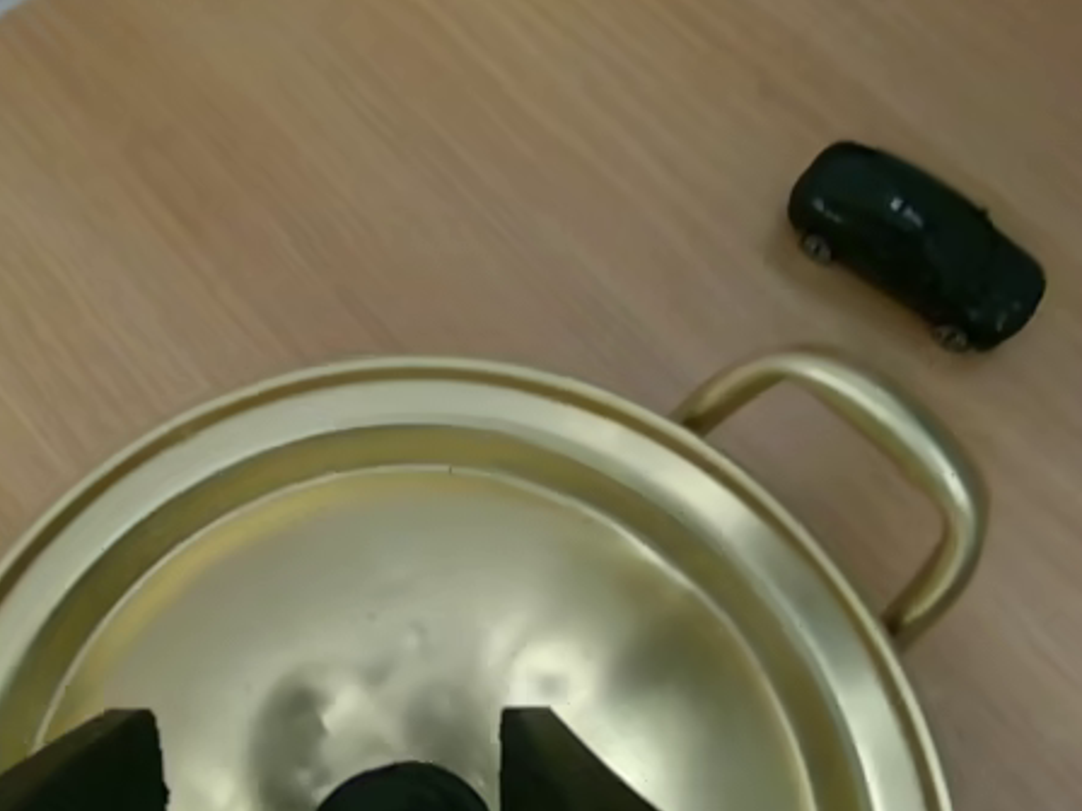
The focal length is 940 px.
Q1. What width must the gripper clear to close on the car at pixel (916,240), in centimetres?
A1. about 3 centimetres

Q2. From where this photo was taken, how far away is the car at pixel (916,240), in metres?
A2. about 0.24 metres

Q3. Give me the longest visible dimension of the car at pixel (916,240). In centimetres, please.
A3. about 7 centimetres

